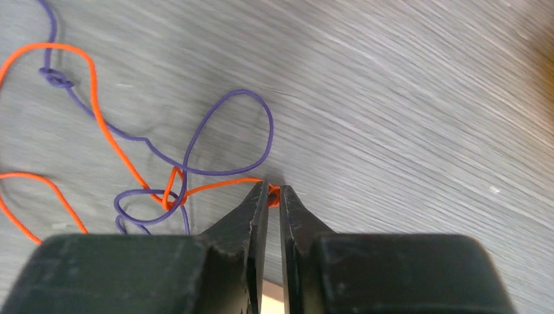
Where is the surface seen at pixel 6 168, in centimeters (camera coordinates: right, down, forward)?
(-12.7, 0.5, 13.0)

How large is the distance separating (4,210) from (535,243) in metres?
0.315

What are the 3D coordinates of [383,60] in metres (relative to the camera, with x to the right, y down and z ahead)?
(0.055, -0.051, 0.147)

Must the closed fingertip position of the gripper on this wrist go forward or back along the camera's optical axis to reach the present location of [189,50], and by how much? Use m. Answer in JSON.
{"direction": "back", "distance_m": 0.018}

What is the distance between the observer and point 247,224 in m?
0.089

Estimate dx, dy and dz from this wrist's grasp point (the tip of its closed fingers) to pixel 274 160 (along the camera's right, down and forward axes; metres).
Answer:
(0.001, -0.015, 0.001)

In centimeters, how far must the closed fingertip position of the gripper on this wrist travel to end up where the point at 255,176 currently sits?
1.2

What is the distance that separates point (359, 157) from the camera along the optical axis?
15.7 cm

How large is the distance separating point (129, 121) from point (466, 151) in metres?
0.187

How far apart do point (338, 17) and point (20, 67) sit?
0.480ft

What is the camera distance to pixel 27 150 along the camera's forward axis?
13.0 centimetres

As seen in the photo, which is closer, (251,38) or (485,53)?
(251,38)

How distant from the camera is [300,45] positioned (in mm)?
139

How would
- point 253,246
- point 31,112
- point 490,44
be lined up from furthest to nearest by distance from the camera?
point 490,44, point 31,112, point 253,246

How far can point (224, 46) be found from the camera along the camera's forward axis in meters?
0.133

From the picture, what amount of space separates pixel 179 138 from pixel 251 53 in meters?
0.054

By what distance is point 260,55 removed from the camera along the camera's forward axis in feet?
0.449

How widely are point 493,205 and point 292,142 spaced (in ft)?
0.459

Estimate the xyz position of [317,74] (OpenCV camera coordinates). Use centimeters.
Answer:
(2.0, -4.2, 14.3)

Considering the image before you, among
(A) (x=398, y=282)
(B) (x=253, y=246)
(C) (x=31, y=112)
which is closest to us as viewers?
(A) (x=398, y=282)

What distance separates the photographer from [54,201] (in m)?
0.137

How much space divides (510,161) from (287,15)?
162mm

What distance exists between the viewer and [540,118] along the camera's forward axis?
0.170 meters

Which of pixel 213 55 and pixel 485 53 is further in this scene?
pixel 485 53

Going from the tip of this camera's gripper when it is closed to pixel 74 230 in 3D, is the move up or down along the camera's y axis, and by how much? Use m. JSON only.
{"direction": "down", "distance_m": 0.020}

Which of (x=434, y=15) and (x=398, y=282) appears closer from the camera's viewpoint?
(x=398, y=282)

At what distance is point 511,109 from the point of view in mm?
166
